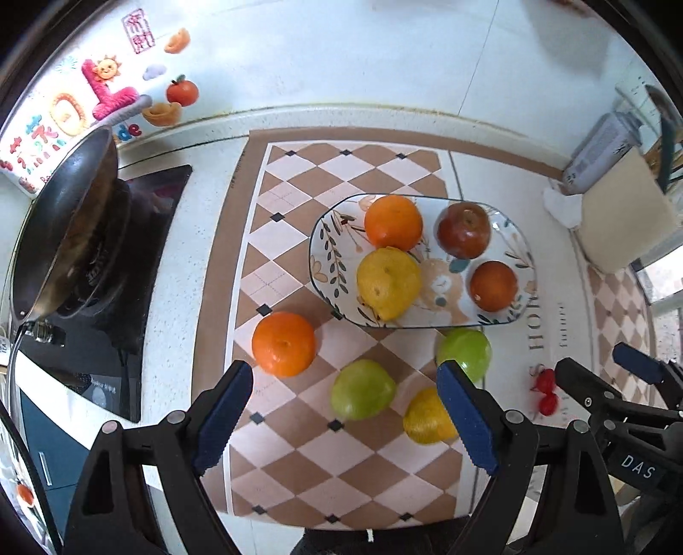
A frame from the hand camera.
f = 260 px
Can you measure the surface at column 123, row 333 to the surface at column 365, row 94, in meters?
About 0.494 m.
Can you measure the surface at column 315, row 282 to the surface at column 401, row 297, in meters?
About 0.087 m.
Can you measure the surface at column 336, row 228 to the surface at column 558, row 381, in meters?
About 0.261 m.
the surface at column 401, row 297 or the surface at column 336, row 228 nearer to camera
The surface at column 401, row 297.
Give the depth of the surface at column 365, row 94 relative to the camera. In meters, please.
About 0.315 m.
